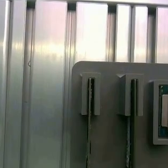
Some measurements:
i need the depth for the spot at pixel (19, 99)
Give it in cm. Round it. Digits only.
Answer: 20
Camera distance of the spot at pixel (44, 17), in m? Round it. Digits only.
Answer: 0.21
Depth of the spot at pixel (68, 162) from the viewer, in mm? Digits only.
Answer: 195
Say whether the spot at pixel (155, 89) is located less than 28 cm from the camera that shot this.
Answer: Yep
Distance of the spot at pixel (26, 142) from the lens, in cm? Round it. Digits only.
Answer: 20
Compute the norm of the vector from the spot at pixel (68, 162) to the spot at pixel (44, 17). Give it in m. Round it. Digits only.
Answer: 0.14
